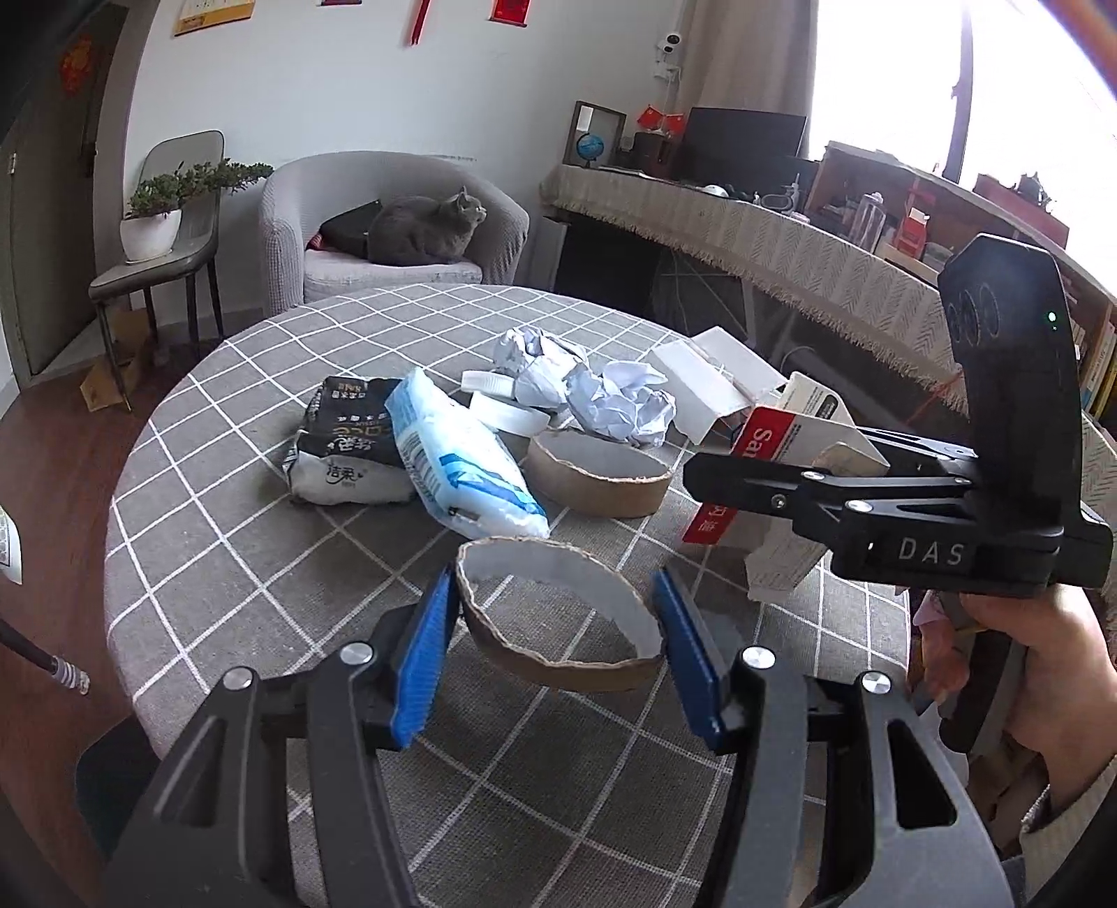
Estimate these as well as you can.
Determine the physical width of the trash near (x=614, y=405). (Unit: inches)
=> 2.1in
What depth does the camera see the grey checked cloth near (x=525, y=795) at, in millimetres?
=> 92mm
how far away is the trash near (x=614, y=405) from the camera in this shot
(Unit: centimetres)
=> 18.3cm
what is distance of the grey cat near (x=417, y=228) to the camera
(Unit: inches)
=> 36.1in
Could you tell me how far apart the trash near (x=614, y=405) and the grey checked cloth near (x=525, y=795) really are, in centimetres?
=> 15.2cm
